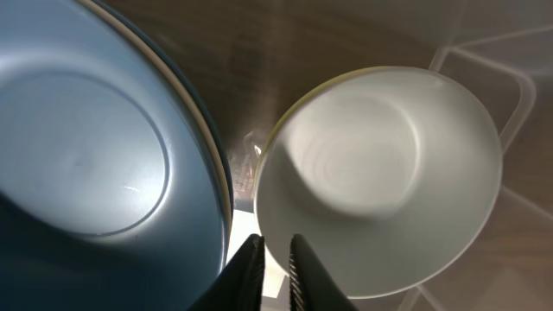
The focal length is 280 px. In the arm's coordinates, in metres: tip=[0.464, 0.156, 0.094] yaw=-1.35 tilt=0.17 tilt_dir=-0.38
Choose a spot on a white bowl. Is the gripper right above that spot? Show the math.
White bowl: at (378, 177)
Going straight down, the gripper lands at: (260, 163)
Offset right in the picture ~ 0.075 m
Offset up in the picture ~ -0.005 m
Picture right, in the arm's axes = (cos(yaw), sin(yaw)) = (cos(-1.35), sin(-1.35)) = (0.219, -0.976)
Picture up, in the arm's axes = (-sin(yaw), cos(yaw)) = (0.976, 0.219)
Move = offset right * picture right + offset up * picture up = 0.075 * (0.219, -0.976) + (-0.005) * (0.976, 0.219) = (0.012, -0.074) m
Target = tip + move = (0.464, 0.156) + (0.012, -0.074) = (0.476, 0.082) m
Distance to move = sqrt(0.012**2 + (-0.074)**2) = 0.075 m
Lined up (within 0.02 m)? 0.075 >= 0.02, so no
